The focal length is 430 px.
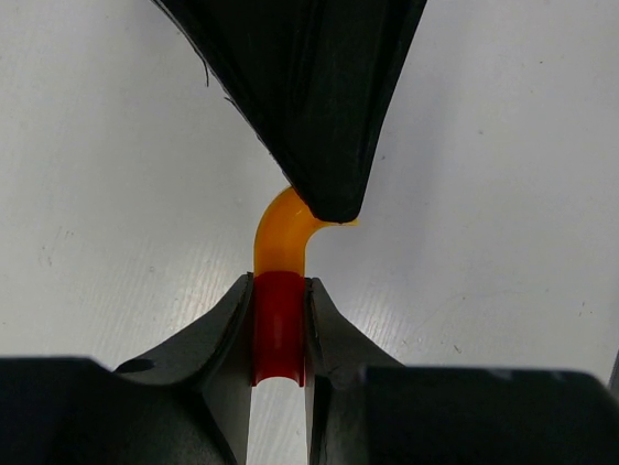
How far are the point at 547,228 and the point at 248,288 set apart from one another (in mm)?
244

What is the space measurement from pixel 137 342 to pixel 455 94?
26.6 centimetres

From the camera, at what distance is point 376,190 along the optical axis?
285mm

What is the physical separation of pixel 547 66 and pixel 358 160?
24.7cm

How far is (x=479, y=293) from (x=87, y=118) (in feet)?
0.93

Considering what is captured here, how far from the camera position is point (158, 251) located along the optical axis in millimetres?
278

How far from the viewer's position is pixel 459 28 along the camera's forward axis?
0.29m

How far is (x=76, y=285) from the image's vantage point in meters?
0.28

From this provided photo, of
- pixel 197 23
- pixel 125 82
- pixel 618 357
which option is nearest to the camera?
pixel 197 23

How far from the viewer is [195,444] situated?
0.155ft

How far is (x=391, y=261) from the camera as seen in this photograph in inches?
11.29

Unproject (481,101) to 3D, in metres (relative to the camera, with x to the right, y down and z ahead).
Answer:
(0.115, -0.087, 0.288)

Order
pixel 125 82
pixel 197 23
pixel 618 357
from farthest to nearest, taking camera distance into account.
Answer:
1. pixel 618 357
2. pixel 125 82
3. pixel 197 23

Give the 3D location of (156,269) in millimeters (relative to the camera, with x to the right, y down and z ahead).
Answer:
(-99, 24, 278)

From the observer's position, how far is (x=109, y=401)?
34mm

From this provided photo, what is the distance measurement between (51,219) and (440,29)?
0.28 m

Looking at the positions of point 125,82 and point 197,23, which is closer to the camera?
point 197,23

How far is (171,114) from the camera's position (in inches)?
10.88

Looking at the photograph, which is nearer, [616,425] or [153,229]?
[616,425]

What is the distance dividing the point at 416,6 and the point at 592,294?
277mm

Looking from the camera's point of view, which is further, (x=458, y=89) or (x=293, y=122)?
(x=458, y=89)

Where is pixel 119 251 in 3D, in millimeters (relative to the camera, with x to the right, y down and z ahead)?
(-124, 13, 276)

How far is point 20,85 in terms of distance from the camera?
0.887 ft
